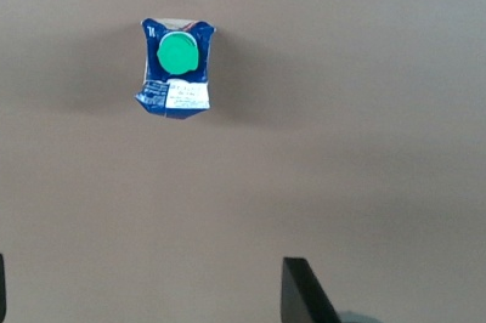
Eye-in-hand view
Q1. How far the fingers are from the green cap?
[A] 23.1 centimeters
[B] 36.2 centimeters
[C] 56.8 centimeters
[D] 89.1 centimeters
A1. [A]

